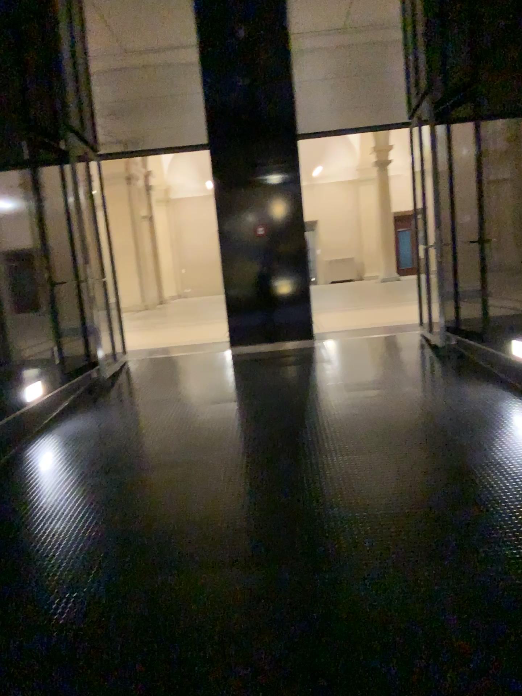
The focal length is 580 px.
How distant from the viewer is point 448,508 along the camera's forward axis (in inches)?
114

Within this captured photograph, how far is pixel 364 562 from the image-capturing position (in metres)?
2.50

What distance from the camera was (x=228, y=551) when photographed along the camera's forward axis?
2682mm

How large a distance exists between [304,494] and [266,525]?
1.18ft

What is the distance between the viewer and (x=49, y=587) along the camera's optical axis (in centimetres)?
251

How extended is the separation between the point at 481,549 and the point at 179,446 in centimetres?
217

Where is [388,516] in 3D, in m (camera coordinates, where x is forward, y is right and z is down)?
(2.86, 0.64, 0.87)

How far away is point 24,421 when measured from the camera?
4453 mm

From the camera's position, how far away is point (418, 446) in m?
3.66

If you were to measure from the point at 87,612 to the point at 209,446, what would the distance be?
5.72 ft

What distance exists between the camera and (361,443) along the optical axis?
3762 mm

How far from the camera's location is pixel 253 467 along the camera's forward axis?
3598 mm

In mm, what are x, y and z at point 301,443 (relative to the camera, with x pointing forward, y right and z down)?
(3900, 283, 693)

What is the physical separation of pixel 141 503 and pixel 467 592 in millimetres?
1784

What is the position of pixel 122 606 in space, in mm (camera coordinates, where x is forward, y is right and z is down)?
(2357, -560, 1083)

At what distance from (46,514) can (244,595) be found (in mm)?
1397

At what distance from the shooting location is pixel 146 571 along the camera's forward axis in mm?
2604
